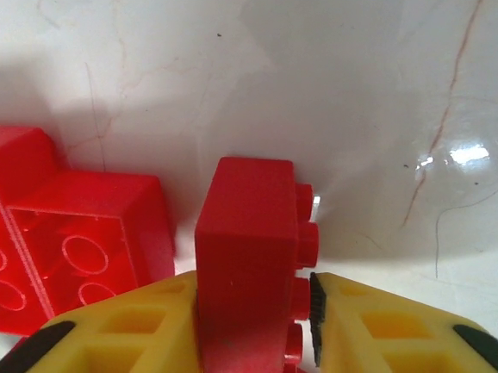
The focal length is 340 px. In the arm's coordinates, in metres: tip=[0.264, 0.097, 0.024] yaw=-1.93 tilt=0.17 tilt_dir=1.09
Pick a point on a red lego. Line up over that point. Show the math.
Red lego: pixel (245, 218)
Spot straight below the gripper: (262, 287)
Gap right in the image: about -0.001 m
Gap up in the image: about 0.032 m
Image right, in the arm's axes = (cos(yaw), sin(yaw)) = (cos(-1.93), sin(-1.93)) = (-0.352, -0.936)
Image up, in the arm's axes = (-sin(yaw), cos(yaw)) = (0.936, -0.352)
Move = gap right * image right + gap up * image up = -0.001 * (-0.352, -0.936) + 0.032 * (0.936, -0.352) = (0.030, -0.010) m
Target = tip + move = (0.264, 0.097) + (0.030, -0.010) = (0.294, 0.087) m
Length of the move = sqrt(0.030^2 + (-0.010)^2) = 0.032 m
Already lined up (within 0.02 m)? 0.032 >= 0.02, so no
